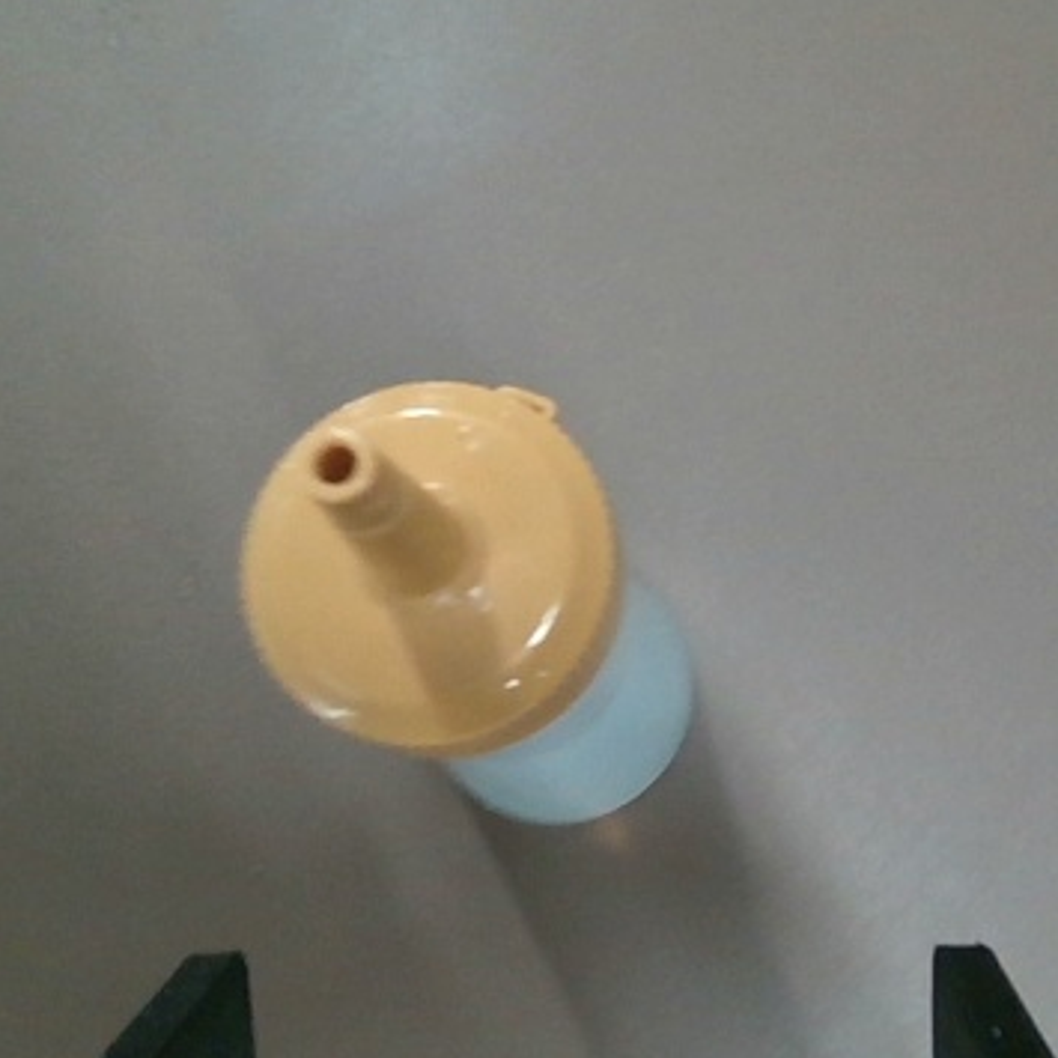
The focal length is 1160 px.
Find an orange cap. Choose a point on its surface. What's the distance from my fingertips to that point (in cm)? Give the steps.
Where the fingertips would meet: pixel (595, 963), depth ≈ 16.4 cm
Orange cap: pixel (430, 552), depth ≈ 15.9 cm
Ahead = object depth - fingertip depth = 15.9 - 16.4 = -0.5 cm
Right of the fingertips ≈ -2.2 cm
Down from the fingertips ≈ -5.9 cm
Distance = sqrt(ahead^2 + right^2 + down^2) = sqrt((-0.5)^2 + (-2.2)^2 + (-5.9)^2) = 6.3 cm
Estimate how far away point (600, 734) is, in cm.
28.7
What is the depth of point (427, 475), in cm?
16.6
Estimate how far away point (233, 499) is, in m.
0.328
